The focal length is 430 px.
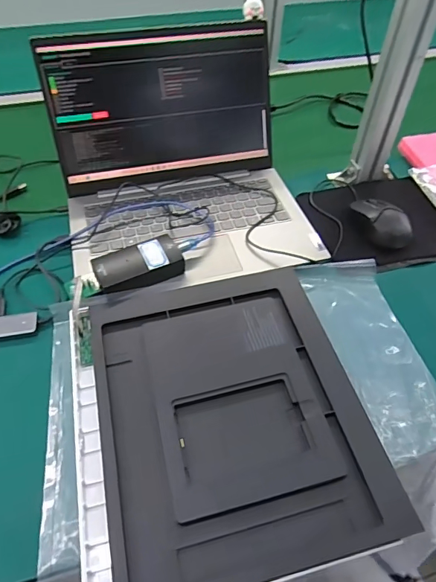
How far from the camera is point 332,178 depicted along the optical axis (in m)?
0.698

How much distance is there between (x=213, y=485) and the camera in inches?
14.91

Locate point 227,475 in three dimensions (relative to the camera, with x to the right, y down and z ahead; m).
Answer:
(0.008, 0.166, 0.385)

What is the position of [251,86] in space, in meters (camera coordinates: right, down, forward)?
(0.051, -0.308, 0.644)

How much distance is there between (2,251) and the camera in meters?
0.586

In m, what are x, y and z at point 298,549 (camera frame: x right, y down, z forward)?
(0.067, 0.215, 0.355)

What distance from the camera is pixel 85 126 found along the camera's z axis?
61.0 cm

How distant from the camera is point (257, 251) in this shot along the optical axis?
1.875 feet

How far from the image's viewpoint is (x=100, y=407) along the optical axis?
0.412 meters

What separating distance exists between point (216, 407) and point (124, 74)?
0.469 meters

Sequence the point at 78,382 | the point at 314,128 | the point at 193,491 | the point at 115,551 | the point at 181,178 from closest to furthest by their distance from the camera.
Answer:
the point at 115,551
the point at 193,491
the point at 78,382
the point at 181,178
the point at 314,128

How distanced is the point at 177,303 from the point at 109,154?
27.9 cm

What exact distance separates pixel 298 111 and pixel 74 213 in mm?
517

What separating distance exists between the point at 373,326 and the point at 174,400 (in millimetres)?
254

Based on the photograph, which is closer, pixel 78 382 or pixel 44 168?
pixel 78 382

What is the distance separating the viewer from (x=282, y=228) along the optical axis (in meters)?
0.603

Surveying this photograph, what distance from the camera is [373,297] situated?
0.542 meters

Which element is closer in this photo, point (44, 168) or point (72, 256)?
point (72, 256)

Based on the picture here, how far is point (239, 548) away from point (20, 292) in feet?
1.246

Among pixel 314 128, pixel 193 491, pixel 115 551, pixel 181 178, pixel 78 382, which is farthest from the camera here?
pixel 314 128

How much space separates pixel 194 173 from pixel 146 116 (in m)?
0.109

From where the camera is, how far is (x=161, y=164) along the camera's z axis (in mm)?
660

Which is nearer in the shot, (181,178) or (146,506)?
(146,506)
